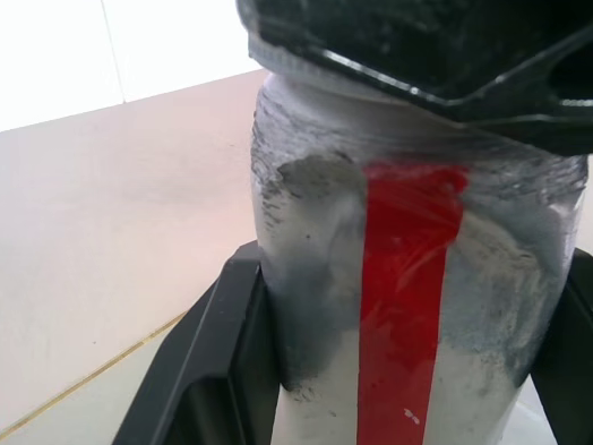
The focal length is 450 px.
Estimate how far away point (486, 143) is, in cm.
5.4
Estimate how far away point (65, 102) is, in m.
0.51
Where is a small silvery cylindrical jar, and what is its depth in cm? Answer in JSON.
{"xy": [415, 233], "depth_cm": 5.7}
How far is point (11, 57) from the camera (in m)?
0.46
